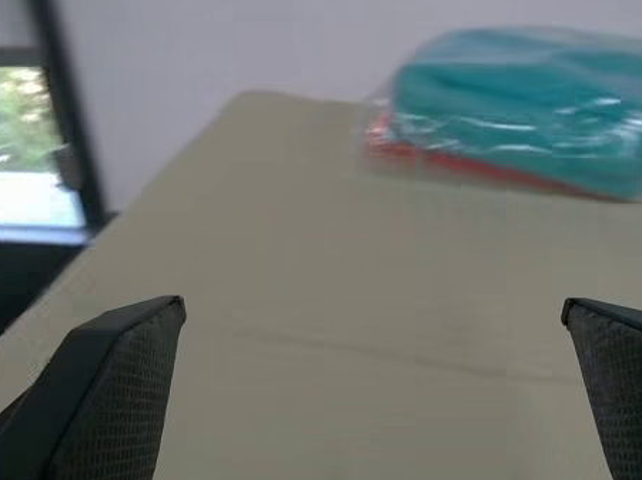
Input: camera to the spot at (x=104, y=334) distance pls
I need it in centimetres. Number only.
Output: 7.6
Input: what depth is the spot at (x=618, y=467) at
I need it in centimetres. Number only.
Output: 8.4
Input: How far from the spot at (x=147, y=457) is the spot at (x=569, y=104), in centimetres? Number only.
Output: 41.9
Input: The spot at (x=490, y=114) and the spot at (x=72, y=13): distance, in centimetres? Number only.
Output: 65.1
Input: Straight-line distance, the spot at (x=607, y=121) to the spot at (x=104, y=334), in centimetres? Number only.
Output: 42.2
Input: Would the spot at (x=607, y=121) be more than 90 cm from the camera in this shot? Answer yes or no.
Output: No.
